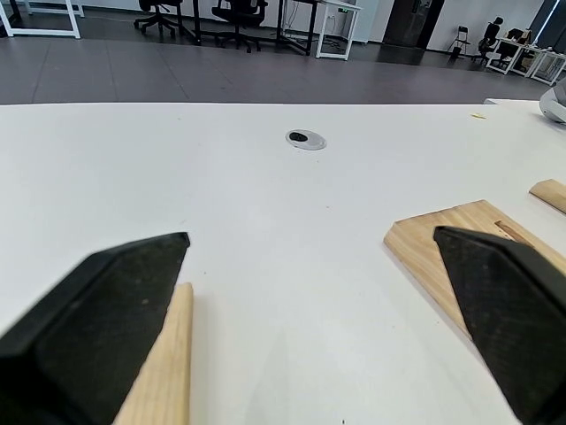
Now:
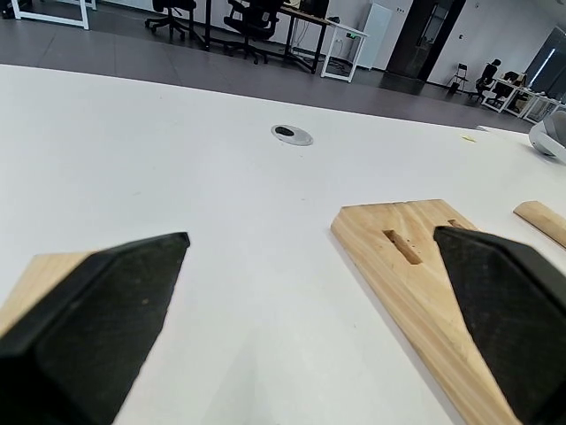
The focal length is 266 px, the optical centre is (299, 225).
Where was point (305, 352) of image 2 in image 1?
[356, 358]
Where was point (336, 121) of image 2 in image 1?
[345, 117]
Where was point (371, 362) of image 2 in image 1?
[414, 361]
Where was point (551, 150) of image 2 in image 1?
[562, 117]
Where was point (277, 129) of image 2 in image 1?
[291, 136]
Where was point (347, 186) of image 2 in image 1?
[366, 188]
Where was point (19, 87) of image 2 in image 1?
[50, 128]
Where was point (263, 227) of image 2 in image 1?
[297, 242]
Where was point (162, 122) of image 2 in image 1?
[186, 147]
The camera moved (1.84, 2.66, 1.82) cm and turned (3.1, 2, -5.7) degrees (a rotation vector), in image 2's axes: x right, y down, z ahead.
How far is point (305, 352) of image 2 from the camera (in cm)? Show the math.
In image 1: (356, 358)
Lens distortion: small
With the camera's turn undone = (356, 358) rotated by (-3.1, -2, 5.7) degrees = (333, 380)
Parallax in x = 333 - 305 = 28 px
Pixels from centre = 333 - 299 = 34 px
Depth = (focal length · move right - pixels from centre · move ahead) / parallax = (266 · 1.84 - 34 · 1.82) / 28 = (489.44 - 61.88) / 28 = 427.56 / 28 = 15.3 cm
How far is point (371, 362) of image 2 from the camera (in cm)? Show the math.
In image 1: (414, 361)
Lens distortion: small
With the camera's turn undone = (414, 361) rotated by (-3.1, -2, 5.7) degrees = (392, 388)
Parallax in y = 388 - 362 = 26 px
Pixels from centre = 388 - 225 = 163 px
Depth = (focal length · move down - pixels from centre · move ahead) / parallax = (266 · 2.66 - 163 · 1.82) / 26 = (707.56 - 296.66) / 26 = 410.9 / 26 = 15.8 cm
